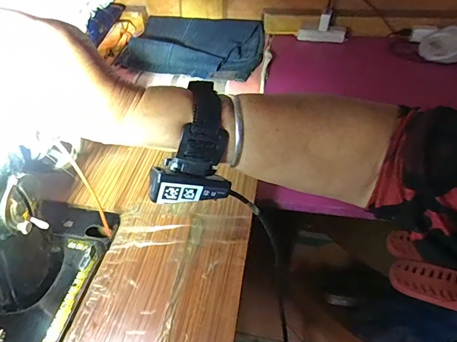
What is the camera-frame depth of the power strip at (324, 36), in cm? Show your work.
Edge pixels: (296, 35), (345, 34)
Physical size across the view ≈ 12.9 cm
Size in pixels = √((345 - 296)² + (35 - 34)²) = 49 px
Focal length ≈ 380 px
Depth = focal length × physical size / size in pixels = 380 × 12.9 / 49 = 100.0 cm
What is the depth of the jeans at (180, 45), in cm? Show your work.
Edge pixels: (125, 47), (263, 53)
Physical size across the view ≈ 35.1 cm
Size in pixels = √((263 - 125)² + (53 - 47)²) = 138 px
Depth = focal length × physical size / size in pixels = 380 × 35.1 / 138 = 96.7 cm
